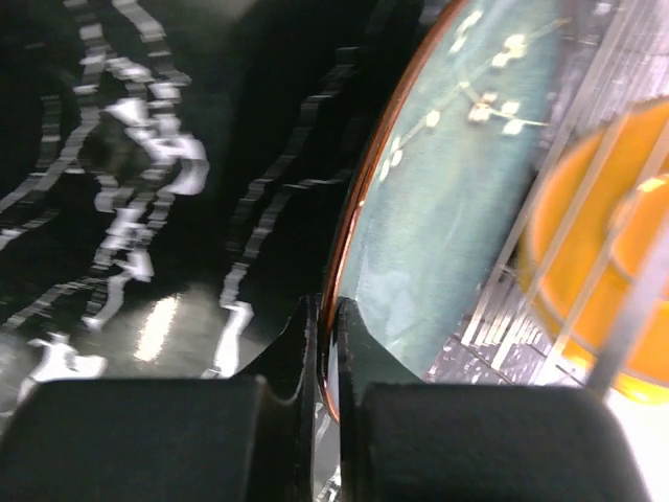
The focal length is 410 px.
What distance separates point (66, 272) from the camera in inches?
4.07

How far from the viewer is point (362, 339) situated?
4.03 inches

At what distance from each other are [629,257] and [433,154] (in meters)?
0.14

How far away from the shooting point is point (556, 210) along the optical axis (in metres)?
0.26

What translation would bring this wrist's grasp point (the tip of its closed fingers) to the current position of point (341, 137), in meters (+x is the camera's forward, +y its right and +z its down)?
(0.008, 0.004, -0.064)

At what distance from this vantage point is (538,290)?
262 millimetres

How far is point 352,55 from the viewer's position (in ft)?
0.47

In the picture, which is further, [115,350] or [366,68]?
[366,68]

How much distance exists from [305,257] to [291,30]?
0.274 feet

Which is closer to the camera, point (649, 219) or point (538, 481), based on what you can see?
point (538, 481)

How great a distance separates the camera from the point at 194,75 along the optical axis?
0.352 ft

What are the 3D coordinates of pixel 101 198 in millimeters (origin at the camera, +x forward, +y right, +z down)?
(103, -59, -14)

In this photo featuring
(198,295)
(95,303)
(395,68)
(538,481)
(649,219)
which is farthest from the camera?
(649,219)

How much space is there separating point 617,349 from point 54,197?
0.867 ft

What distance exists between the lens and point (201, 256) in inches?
5.17

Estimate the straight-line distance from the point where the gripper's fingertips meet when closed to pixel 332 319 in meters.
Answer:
0.02

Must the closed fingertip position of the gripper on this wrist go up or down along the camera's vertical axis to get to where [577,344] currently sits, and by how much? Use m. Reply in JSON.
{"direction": "down", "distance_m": 0.035}

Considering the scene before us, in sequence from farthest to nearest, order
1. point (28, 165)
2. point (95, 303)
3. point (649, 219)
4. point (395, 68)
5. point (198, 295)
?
point (649, 219) → point (395, 68) → point (198, 295) → point (95, 303) → point (28, 165)

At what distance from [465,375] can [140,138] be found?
0.37 m

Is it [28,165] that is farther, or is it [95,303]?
[95,303]

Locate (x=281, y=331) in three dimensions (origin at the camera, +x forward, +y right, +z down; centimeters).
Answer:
(10.7, -1.4, 2.0)

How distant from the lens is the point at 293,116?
136mm

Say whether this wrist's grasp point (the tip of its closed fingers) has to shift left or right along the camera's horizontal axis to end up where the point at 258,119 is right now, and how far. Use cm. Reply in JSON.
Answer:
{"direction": "left", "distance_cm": 2.2}

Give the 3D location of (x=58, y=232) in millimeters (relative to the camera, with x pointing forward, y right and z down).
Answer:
(98, -68, -5)

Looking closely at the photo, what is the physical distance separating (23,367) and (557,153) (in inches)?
12.93

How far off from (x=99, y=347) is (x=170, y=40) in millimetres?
87

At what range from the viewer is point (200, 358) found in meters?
0.15
